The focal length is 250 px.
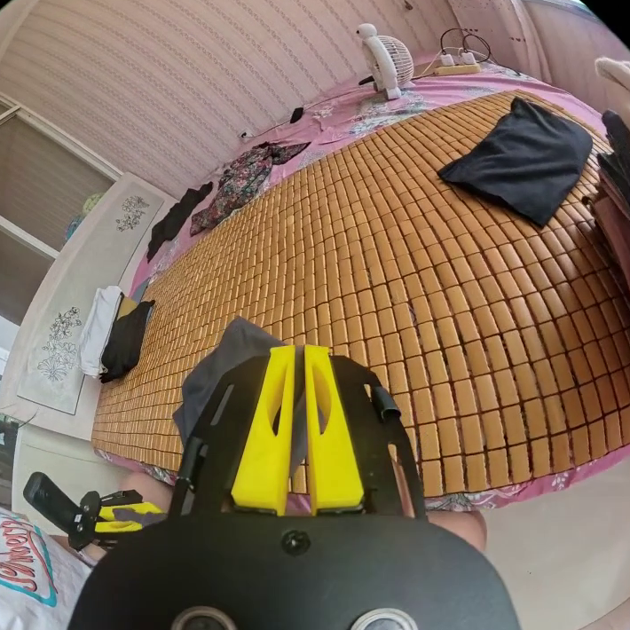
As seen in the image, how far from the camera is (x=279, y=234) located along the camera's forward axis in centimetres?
59.8

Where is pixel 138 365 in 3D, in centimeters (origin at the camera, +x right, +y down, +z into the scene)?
(-62.2, 16.4, 73.8)

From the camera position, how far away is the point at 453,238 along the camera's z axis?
0.333 m

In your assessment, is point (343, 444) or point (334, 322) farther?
point (334, 322)

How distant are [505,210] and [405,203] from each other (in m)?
0.174

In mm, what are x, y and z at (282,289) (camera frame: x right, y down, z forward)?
(-63, -50, 486)

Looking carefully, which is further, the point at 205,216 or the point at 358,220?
the point at 205,216

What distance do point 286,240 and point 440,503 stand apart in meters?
0.555

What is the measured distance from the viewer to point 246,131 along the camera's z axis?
1465 millimetres

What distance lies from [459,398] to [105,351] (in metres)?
1.030

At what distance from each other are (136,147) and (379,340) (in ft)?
7.265

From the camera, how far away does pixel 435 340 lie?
0.931 ft

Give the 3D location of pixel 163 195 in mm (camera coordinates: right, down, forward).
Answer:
(-1197, -1004, 1697)

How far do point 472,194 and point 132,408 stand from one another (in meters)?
1.017

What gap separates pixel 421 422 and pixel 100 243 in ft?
5.950

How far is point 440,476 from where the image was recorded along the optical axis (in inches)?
8.22

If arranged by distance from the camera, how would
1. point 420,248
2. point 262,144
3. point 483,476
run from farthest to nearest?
point 262,144 → point 420,248 → point 483,476

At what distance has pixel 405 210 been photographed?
1.363 feet

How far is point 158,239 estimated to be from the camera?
1.356 m

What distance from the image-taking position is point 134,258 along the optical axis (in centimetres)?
135.1

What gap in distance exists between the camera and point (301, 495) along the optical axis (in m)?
0.272

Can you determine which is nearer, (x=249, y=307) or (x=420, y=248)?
(x=420, y=248)

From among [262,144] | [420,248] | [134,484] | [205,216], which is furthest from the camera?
[262,144]
